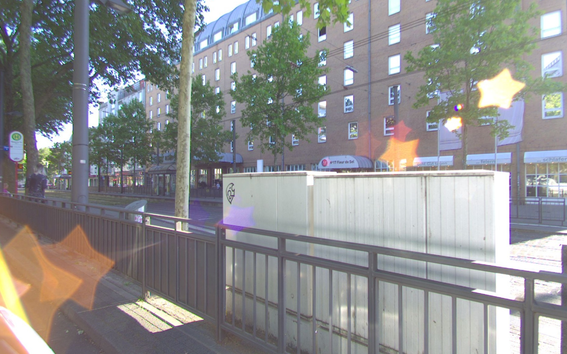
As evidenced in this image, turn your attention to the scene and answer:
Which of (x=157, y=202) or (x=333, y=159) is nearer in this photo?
(x=157, y=202)

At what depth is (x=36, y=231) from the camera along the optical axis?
739cm

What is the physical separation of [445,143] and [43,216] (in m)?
22.7

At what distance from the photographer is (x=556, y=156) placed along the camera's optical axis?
70.7 feet

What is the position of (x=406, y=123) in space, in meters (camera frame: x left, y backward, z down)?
(-11.04, -28.68, -4.65)

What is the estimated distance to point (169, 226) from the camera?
10208 mm

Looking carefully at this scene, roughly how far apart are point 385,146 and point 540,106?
37.7 feet

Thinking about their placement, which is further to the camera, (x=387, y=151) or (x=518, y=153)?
(x=387, y=151)

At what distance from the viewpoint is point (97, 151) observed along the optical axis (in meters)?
44.1

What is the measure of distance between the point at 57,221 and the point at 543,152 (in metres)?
27.7

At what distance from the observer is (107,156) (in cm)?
4472

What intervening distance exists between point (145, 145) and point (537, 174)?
38.6m

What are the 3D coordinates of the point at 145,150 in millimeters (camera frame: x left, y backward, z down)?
(18452, -42325, -3485)

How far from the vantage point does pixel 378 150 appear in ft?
99.9

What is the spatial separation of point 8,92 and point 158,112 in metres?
43.9

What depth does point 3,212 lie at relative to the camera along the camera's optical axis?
36.0 ft

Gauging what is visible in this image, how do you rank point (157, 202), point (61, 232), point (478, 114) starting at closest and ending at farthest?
point (61, 232), point (478, 114), point (157, 202)

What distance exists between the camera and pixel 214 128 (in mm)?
31285

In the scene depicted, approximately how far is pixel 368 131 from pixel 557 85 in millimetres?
20022

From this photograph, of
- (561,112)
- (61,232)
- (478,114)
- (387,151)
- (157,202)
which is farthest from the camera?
(387,151)

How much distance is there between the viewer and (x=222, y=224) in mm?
12289

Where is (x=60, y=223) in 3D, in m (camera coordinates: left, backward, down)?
(4.31, -6.08, 0.88)
